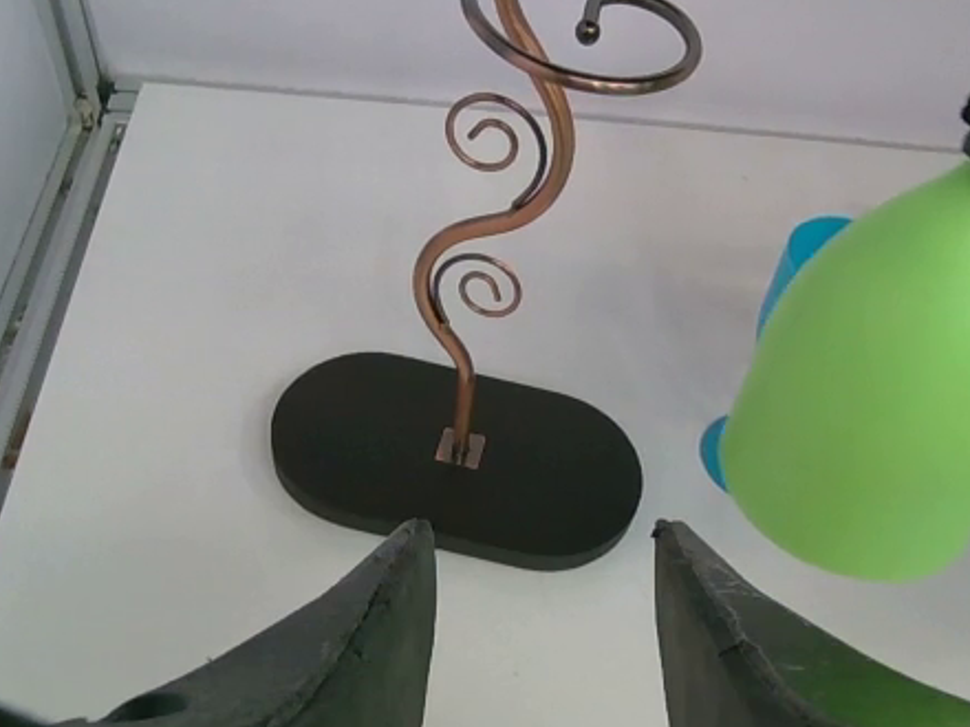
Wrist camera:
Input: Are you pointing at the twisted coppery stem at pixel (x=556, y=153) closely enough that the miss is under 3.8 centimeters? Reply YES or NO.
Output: NO.
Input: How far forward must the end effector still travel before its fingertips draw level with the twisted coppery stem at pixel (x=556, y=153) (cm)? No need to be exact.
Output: Only counting the approach direction, the twisted coppery stem at pixel (x=556, y=153) is forward of the fingertip plane by 22 centimeters.
